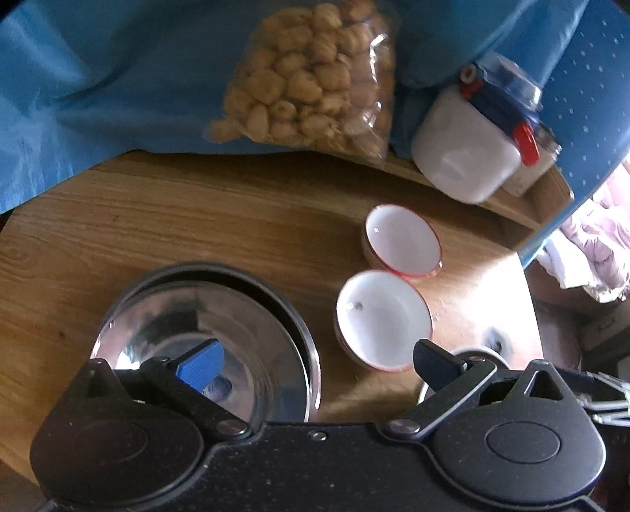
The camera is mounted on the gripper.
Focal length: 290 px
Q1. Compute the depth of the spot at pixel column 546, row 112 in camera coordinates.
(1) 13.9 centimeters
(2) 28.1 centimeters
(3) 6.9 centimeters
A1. (2)

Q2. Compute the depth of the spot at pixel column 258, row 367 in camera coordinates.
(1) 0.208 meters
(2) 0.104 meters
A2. (1)

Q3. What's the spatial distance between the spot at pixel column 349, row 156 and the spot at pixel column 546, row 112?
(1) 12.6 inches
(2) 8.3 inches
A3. (1)

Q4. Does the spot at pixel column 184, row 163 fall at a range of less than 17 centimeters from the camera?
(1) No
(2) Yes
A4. (1)

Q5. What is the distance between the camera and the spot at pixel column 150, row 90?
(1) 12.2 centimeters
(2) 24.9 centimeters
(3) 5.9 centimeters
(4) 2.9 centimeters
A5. (2)

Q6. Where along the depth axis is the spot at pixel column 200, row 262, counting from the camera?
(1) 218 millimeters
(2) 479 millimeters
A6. (1)

